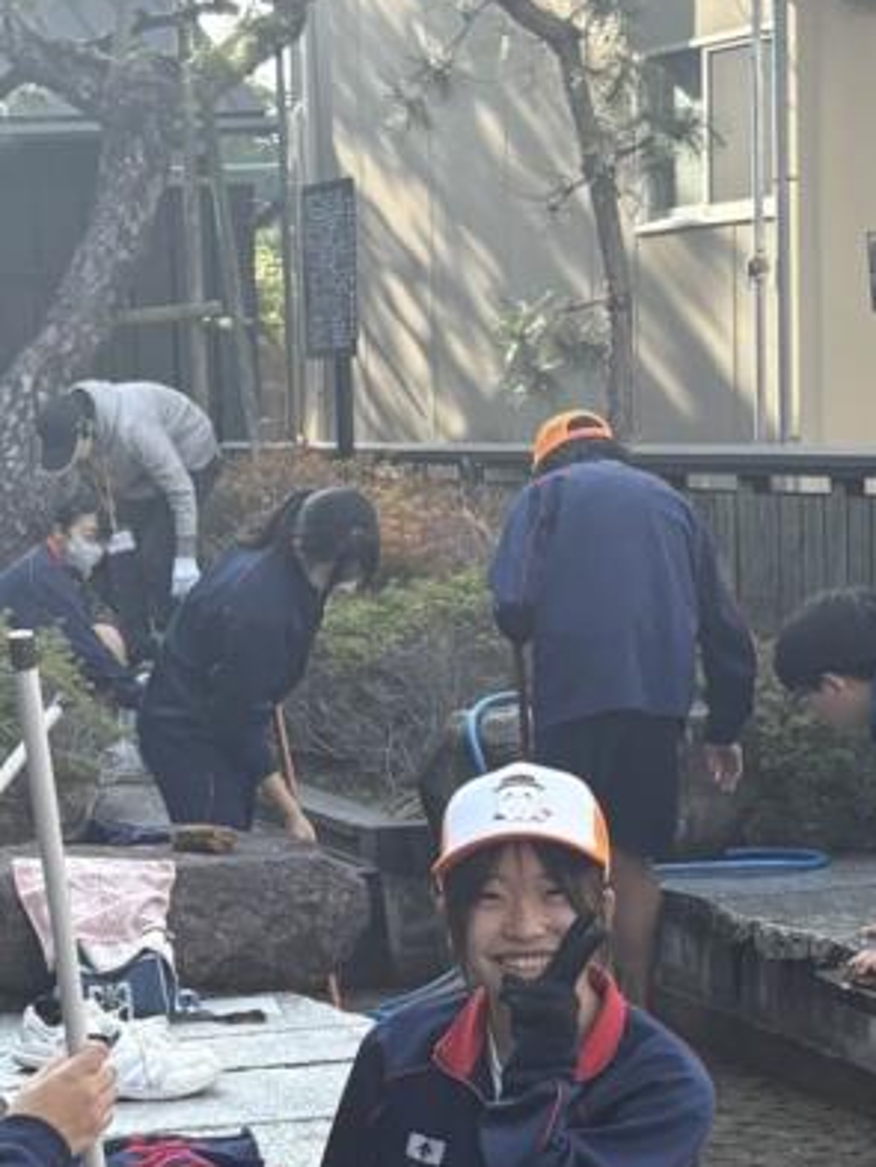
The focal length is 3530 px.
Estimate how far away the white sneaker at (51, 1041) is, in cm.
892.6
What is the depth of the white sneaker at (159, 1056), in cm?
832.8
